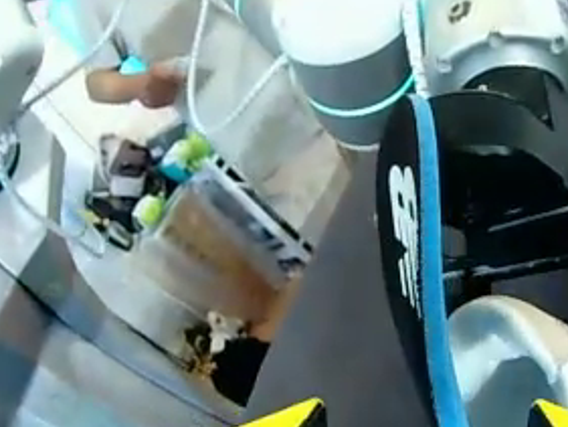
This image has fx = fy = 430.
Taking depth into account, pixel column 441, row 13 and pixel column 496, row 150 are 0.126 meters apart.
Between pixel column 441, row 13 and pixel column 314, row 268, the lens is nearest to pixel column 441, row 13.
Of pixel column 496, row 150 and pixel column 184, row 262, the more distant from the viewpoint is pixel column 184, row 262.
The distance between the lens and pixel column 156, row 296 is 2.409 meters.
